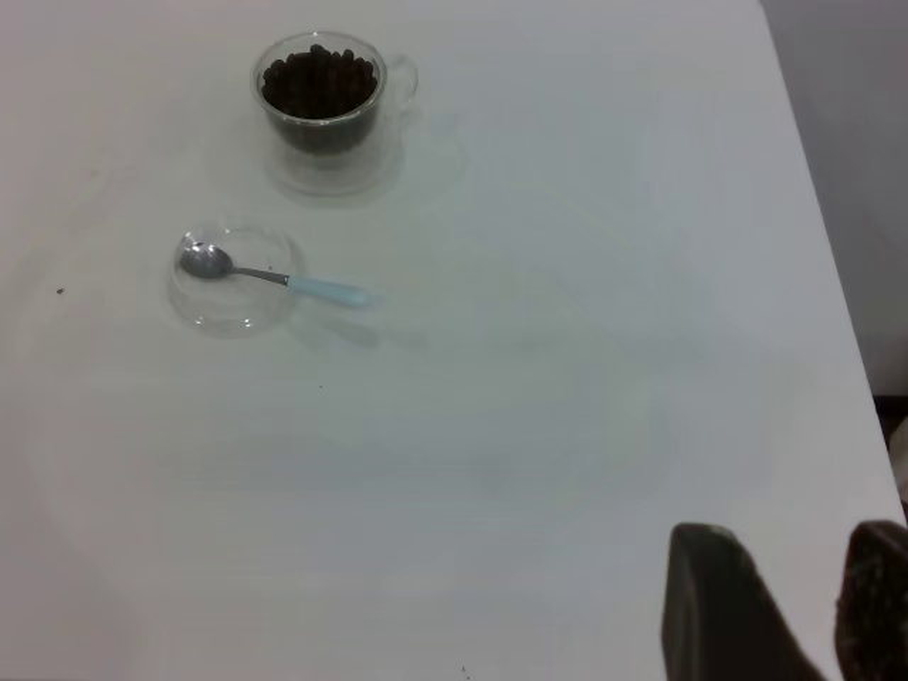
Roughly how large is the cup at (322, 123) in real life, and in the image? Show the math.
Real size ≈ 10.8 cm
Edges: (304, 191), (346, 35)
Apparent size = √((346 - 304)² + (191 - 35)²) = 162 px
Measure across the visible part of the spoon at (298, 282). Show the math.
Real size ≈ 12.8 cm
Edges: (181, 256), (371, 298)
Apparent size = √((371 - 181)² + (298 - 256)²) = 195 px
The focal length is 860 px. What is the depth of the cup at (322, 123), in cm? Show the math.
Distance = focal length × real size / apparent size = 860 × 10.8 / 162 = 57.3 cm
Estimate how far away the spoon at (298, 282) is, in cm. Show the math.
Distance = focal length × real size / apparent size = 860 × 12.8 / 195 = 56.5 cm
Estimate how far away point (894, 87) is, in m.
0.84
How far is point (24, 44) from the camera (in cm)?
68.2
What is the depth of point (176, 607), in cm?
45.6
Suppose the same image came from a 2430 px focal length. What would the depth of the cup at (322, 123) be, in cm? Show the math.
Distance = focal length × real size / apparent size = 2430 × 10.8 / 162 = 162.0 cm
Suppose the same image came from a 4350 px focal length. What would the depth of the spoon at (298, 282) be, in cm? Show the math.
Distance = focal length × real size / apparent size = 4350 × 12.8 / 195 = 285.5 cm
